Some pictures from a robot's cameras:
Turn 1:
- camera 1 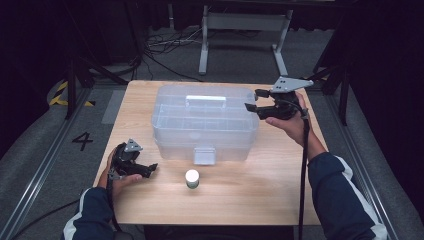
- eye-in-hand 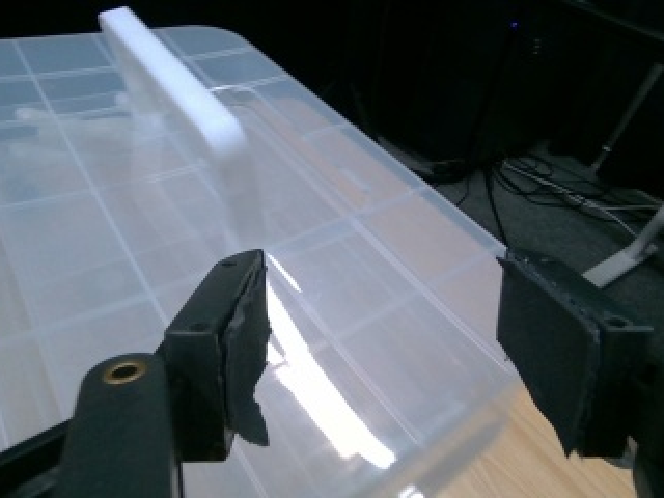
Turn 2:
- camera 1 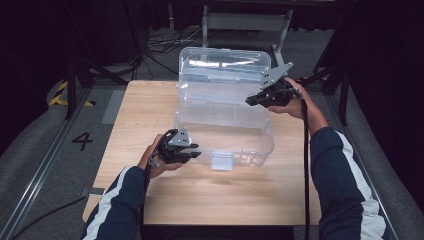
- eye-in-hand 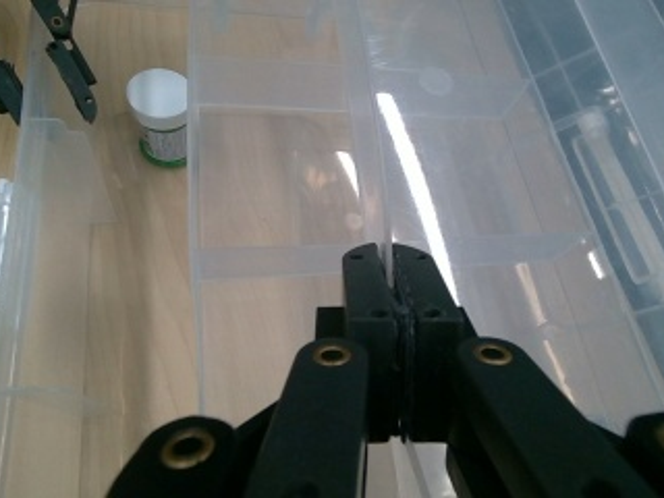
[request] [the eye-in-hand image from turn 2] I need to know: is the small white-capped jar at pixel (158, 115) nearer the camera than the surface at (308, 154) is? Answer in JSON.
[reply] {"estimate": true}
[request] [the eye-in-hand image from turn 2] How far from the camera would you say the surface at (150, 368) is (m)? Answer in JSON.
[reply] {"estimate_m": 0.27}
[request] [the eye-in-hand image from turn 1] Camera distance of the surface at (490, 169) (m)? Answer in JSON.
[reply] {"estimate_m": 1.78}
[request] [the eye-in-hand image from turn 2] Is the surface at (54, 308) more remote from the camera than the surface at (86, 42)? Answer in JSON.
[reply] {"estimate": false}
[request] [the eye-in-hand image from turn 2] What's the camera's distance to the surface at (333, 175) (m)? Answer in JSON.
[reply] {"estimate_m": 0.35}
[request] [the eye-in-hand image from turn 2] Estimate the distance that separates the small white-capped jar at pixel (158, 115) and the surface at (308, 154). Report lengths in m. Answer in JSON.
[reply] {"estimate_m": 0.12}
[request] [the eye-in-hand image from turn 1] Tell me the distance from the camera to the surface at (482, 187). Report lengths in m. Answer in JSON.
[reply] {"estimate_m": 1.70}
